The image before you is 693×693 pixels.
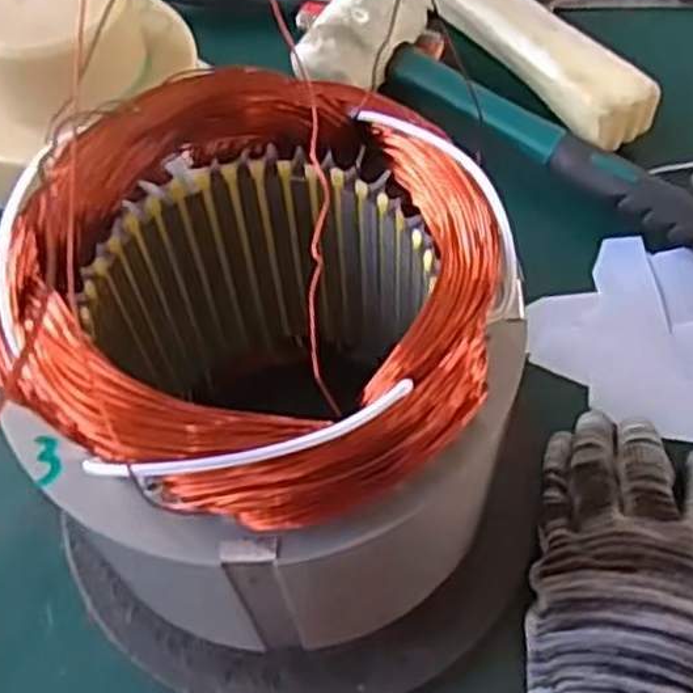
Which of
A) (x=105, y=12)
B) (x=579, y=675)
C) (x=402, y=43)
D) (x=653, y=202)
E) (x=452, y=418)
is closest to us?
(x=452, y=418)

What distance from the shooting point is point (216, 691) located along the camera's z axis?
13.66 inches

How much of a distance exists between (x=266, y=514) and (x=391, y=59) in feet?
1.036

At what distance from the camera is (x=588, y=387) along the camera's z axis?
1.364 feet

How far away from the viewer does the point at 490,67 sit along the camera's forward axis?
1.658 ft

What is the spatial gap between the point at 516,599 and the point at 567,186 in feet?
0.690

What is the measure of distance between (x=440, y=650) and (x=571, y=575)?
5.9 centimetres

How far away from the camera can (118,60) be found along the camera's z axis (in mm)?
398

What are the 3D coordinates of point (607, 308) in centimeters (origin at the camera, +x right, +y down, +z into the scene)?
(12.7, -1.8, 43.6)

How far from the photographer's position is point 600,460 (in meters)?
0.367

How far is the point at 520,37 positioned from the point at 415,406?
1.006ft

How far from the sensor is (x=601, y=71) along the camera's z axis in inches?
18.14

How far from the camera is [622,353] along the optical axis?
42.5 centimetres

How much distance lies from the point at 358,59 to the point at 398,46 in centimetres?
2.6

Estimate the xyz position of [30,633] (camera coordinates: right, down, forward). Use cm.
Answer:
(-12.3, 11.3, 37.4)

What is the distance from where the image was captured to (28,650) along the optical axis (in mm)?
372

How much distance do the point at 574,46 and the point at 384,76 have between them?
102 mm

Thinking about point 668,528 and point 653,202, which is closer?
point 668,528

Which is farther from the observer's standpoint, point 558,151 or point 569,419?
point 558,151

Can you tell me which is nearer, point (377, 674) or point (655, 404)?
point (377, 674)

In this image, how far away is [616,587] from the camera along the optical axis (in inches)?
13.17

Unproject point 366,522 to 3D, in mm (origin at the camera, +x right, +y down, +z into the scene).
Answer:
(6, 47, 248)

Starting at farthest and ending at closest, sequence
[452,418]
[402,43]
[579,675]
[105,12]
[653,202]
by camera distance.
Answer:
[402,43] > [653,202] > [105,12] > [579,675] > [452,418]
